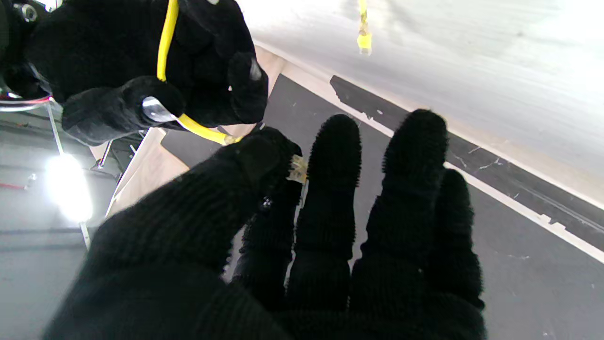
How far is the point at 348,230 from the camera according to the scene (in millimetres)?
107

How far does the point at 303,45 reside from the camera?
1.588 ft

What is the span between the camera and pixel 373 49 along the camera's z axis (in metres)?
0.325

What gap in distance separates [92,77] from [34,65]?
3.2 cm

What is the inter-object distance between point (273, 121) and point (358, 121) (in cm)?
24.0

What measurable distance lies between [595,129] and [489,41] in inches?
5.33

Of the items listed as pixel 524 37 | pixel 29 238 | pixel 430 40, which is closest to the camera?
pixel 524 37

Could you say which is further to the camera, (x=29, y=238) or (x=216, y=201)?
(x=29, y=238)

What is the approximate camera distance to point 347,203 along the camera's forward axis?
10.8cm

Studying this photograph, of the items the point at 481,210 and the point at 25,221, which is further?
the point at 25,221

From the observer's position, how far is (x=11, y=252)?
61.88 inches

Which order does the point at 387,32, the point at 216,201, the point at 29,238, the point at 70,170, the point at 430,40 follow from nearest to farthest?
the point at 216,201
the point at 430,40
the point at 387,32
the point at 29,238
the point at 70,170

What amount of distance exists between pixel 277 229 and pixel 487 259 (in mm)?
430

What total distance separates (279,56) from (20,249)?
213.0 centimetres

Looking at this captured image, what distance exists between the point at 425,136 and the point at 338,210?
0.140 ft

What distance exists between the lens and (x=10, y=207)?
178.1 cm

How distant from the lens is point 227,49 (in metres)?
0.147

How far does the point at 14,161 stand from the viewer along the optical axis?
2.098 m

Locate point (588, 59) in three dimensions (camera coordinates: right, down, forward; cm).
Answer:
(17.7, -6.9, 15.7)

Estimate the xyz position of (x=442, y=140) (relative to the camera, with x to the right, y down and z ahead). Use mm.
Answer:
(51, -11, 94)

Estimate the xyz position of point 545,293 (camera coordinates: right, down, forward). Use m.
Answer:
(0.349, 0.177, 0.364)

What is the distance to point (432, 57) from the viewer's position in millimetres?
263

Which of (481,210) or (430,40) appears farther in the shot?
(481,210)
